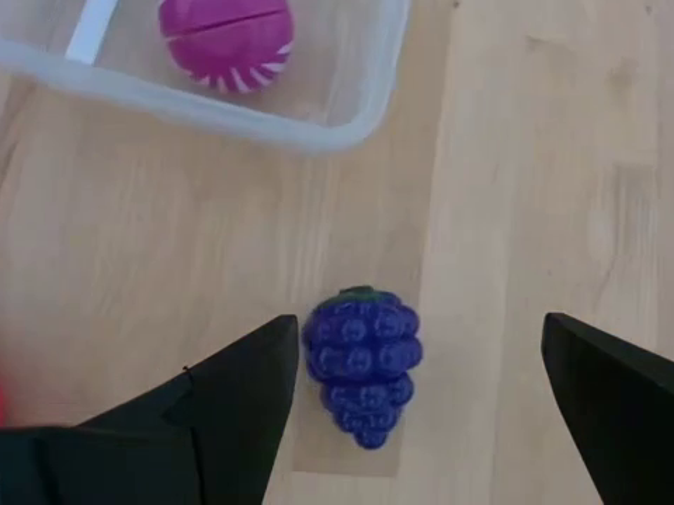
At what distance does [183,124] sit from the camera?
218mm

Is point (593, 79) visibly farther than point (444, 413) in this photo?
Yes

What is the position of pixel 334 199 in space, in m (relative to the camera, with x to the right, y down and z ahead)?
(-0.001, -0.026, 0.223)

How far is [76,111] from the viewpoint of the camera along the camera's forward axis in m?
0.21

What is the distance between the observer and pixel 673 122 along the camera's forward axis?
0.27m

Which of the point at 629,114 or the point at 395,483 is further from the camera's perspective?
the point at 629,114

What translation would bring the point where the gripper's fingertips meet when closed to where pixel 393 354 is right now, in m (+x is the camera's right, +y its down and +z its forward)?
(0.002, 0.019, 0.060)

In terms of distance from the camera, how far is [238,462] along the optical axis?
0.07 metres

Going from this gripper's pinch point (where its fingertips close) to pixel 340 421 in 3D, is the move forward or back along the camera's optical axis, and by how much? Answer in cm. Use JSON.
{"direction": "forward", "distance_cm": 6.8}

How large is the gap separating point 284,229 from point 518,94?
0.15m

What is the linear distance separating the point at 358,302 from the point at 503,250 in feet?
0.33

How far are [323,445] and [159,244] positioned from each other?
115 millimetres

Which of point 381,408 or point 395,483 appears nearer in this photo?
point 381,408

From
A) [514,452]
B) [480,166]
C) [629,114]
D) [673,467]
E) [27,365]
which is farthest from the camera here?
[629,114]

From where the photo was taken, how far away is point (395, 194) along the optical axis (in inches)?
8.97

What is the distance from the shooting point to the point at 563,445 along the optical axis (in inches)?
8.54

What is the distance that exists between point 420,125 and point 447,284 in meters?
0.09

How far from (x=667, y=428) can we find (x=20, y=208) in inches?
9.16

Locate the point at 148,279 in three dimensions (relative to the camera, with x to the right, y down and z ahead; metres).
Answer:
(-0.081, 0.012, 0.203)

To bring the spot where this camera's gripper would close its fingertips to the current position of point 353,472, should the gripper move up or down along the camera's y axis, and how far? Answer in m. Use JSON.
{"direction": "down", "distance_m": 0.079}

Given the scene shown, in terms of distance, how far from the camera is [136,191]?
20.9 centimetres

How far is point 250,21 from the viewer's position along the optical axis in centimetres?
18.4

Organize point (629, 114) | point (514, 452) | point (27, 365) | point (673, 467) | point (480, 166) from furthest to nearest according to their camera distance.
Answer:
point (629, 114) → point (480, 166) → point (514, 452) → point (27, 365) → point (673, 467)

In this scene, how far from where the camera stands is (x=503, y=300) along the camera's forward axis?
8.91 inches

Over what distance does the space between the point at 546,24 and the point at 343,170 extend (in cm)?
16.1

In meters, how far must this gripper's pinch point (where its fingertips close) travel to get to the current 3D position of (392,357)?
0.06

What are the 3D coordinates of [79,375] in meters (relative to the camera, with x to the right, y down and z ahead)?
(-0.104, 0.050, 0.193)
